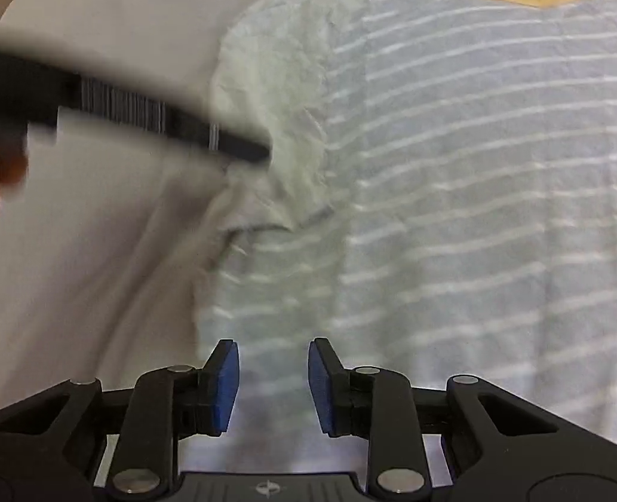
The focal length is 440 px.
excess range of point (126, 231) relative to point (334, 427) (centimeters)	17.4
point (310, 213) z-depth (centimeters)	22.5
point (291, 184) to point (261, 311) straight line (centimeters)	7.3
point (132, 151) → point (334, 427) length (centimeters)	27.3
